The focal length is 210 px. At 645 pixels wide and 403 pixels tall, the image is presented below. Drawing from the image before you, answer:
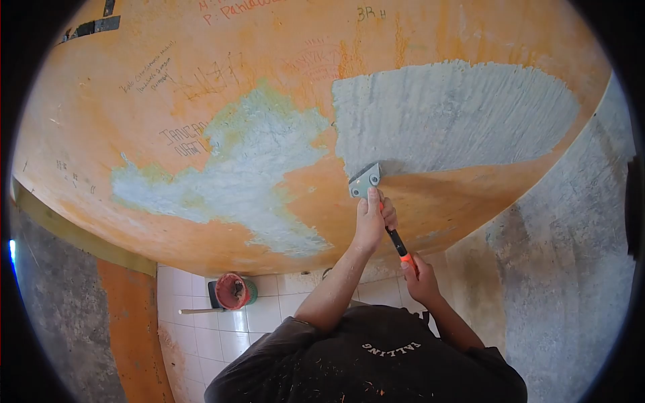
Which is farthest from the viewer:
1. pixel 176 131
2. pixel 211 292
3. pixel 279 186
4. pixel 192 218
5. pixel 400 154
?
pixel 211 292

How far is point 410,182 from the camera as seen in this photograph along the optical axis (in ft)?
1.498

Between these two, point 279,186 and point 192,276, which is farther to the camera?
point 192,276

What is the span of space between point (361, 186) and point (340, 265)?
0.165m

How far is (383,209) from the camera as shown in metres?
0.401

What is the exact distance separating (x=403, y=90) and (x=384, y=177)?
0.728 ft

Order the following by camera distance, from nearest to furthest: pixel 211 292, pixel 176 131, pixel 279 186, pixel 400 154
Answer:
pixel 176 131
pixel 400 154
pixel 279 186
pixel 211 292

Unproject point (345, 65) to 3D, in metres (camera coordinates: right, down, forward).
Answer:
(0.022, -0.165, 0.196)

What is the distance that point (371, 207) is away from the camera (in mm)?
387

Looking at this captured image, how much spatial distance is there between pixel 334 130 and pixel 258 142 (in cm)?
11.9

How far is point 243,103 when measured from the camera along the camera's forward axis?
228mm

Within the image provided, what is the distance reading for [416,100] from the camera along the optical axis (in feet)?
0.810

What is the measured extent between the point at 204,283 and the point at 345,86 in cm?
194.7

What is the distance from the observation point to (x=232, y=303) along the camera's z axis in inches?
53.70

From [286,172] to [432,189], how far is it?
0.383m

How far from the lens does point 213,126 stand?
251 mm

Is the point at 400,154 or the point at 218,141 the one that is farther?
the point at 400,154

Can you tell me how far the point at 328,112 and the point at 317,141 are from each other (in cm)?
6.1

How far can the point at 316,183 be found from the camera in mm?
429

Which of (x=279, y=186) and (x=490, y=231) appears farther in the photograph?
(x=490, y=231)

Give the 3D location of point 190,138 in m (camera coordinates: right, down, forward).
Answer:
(-0.212, -0.110, 0.260)

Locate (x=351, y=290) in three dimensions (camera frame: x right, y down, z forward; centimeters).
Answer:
(5.2, 17.0, 40.3)

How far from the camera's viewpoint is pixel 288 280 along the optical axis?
1.522m
